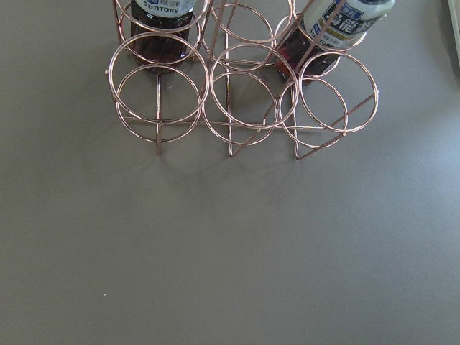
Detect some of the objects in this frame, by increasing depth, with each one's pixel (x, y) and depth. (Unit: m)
1. dark bottle: [355, 17]; 0.297 m
2. dark bottle: [167, 14]; 0.311 m
3. copper wire bottle rack: [215, 54]; 0.440 m

